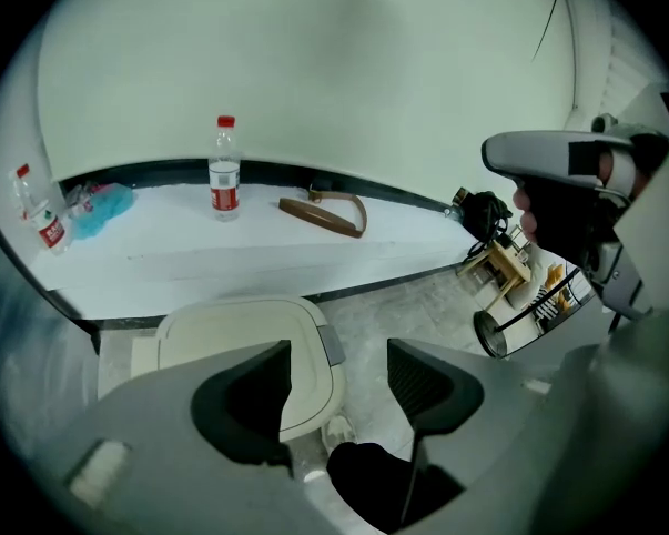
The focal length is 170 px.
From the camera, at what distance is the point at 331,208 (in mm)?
546

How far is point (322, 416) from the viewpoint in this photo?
186 millimetres

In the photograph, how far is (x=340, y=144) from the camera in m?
0.418

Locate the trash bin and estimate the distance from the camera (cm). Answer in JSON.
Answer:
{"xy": [241, 336], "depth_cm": 21.7}

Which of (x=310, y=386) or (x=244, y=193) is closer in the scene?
(x=310, y=386)

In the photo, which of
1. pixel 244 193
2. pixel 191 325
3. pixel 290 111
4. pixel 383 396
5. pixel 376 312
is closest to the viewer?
pixel 191 325

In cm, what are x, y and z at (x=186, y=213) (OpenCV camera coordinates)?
(-36.8, -13.2, 32.5)

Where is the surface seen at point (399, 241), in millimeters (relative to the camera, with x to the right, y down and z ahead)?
(234, -93, 571)

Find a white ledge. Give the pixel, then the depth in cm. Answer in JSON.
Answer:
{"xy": [255, 256], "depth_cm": 36.5}

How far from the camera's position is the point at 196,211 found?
34.2 cm

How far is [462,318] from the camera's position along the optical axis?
97.7 cm

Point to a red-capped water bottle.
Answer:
[224,169]

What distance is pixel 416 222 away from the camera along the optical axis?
0.742 metres

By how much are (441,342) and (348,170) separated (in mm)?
966

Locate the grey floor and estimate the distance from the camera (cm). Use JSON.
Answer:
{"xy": [367, 312], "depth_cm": 79.7}

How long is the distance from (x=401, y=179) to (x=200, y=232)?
696mm

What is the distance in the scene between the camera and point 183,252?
271 mm

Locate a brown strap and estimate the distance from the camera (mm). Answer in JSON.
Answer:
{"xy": [325, 215], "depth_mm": 463}

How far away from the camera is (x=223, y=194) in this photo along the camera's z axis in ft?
0.973

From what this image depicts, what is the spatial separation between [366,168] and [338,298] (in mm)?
570

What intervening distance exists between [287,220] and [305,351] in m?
0.333

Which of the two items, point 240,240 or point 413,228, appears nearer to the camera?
point 240,240
